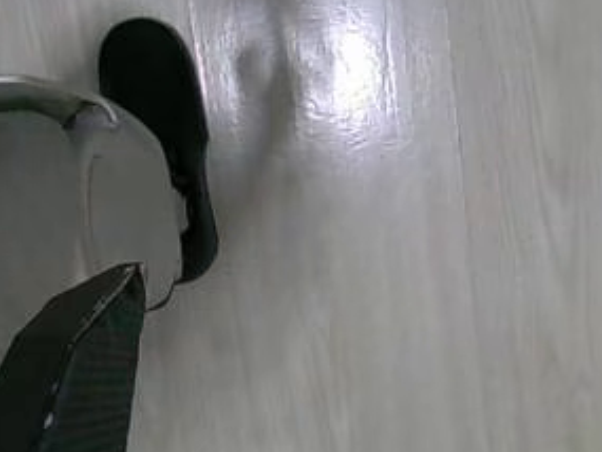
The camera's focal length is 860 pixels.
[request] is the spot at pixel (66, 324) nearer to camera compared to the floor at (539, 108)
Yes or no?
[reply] Yes
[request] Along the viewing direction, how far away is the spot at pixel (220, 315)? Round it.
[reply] 66 cm
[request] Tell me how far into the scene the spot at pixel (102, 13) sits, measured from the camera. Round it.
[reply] 60 cm
